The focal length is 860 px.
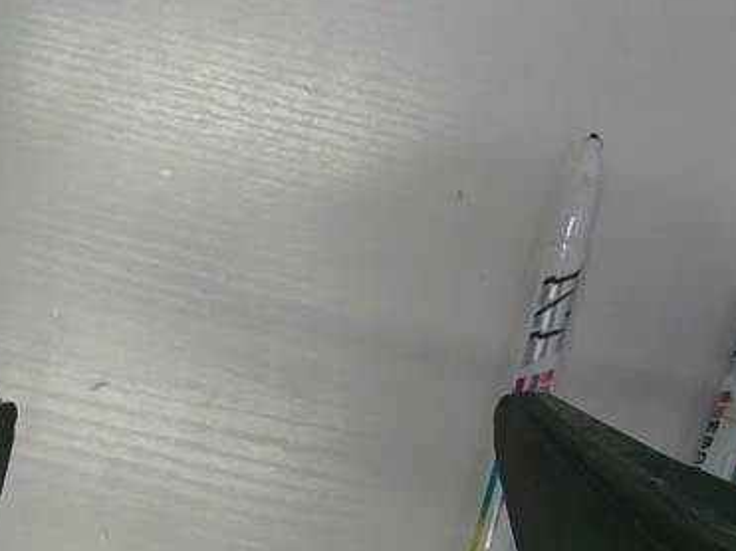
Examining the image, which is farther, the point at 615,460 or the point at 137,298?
the point at 137,298

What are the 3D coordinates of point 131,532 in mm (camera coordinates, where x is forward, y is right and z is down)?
(248, -71, 77)

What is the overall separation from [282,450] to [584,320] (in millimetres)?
91

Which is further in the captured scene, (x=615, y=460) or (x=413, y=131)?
(x=413, y=131)

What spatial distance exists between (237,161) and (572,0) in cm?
9.6

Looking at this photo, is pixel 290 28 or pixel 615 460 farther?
pixel 290 28

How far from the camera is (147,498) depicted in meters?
0.247

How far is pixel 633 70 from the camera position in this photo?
230 millimetres

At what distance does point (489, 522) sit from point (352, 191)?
100mm

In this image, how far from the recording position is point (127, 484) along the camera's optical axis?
24.7 centimetres

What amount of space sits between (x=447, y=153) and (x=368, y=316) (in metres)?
0.049

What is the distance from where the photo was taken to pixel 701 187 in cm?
23.3

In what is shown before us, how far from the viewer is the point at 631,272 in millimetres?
235

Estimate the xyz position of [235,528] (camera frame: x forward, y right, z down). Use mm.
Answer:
(247, -39, 74)

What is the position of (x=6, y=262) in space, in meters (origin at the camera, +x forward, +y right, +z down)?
(0.240, -0.106, -0.004)

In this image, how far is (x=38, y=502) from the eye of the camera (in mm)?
248

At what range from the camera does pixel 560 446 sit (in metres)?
0.121

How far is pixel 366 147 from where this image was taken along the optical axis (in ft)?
0.767

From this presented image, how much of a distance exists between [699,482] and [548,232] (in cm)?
13.8

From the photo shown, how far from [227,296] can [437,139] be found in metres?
0.072

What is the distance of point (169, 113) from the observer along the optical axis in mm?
234
